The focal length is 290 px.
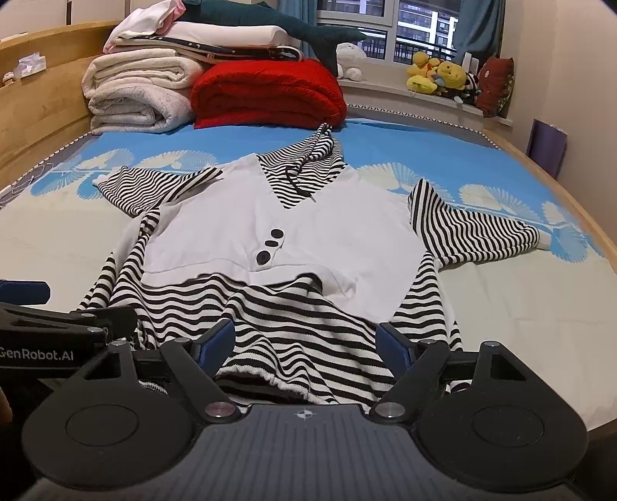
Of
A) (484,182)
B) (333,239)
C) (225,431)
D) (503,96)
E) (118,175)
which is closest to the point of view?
(225,431)

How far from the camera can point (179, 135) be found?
922mm

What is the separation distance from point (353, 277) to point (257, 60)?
943 mm

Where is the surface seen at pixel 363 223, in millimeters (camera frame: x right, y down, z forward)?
(99, -65, 512)

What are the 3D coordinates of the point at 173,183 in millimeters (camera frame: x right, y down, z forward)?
(-302, -171, 585)

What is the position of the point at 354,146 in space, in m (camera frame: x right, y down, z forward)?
(0.148, -0.358, 0.860)

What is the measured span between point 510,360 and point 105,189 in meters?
0.797

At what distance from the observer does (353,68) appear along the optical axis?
4.164 ft

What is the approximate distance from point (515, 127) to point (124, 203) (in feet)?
5.840

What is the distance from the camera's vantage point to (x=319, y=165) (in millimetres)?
710

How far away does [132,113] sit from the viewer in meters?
0.930

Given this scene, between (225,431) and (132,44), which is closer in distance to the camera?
(225,431)

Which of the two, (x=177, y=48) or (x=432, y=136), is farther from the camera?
(x=432, y=136)

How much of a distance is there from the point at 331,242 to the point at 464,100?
4.812ft

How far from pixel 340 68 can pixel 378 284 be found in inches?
53.66

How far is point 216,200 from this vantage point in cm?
54.8

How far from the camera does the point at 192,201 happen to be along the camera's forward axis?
54.5 centimetres

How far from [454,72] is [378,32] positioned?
3.030ft

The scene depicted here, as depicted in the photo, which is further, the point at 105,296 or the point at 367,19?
the point at 367,19

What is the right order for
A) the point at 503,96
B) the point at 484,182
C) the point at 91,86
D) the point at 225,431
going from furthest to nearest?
the point at 503,96 > the point at 91,86 > the point at 484,182 > the point at 225,431

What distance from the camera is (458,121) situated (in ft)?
4.221

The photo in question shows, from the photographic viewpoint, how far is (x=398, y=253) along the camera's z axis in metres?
0.443

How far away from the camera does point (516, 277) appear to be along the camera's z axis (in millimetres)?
428
